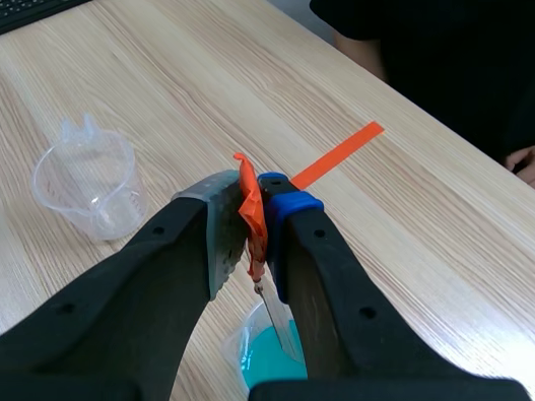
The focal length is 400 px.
The width across the cup @ (90, 179) works out to 11.4 cm.
In the comparison between the orange tag @ (251, 208) and the cup @ (90, 179), the closer to the camera is the orange tag.
The cup @ (90, 179) and the orange tag @ (251, 208) sit about 42.5 cm from each other.
